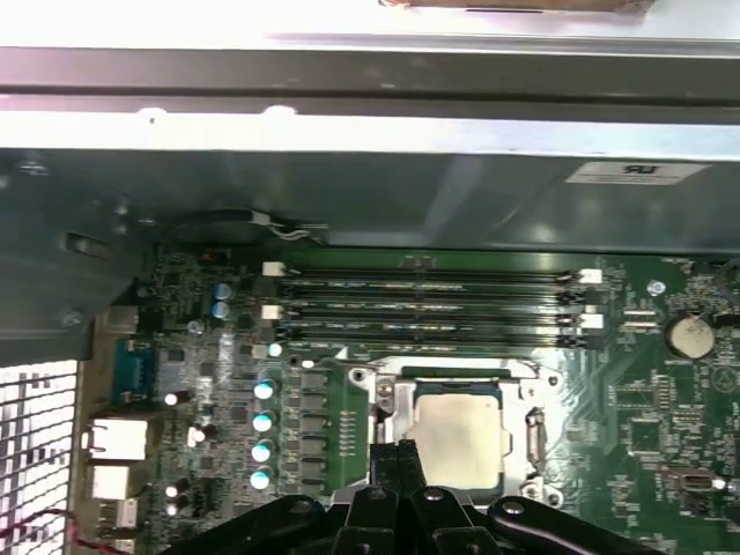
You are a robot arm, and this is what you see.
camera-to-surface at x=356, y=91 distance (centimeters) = 8.2
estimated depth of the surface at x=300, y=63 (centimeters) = 8.2
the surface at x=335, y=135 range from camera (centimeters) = 8.2
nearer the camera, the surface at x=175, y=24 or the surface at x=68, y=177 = surface at x=68, y=177
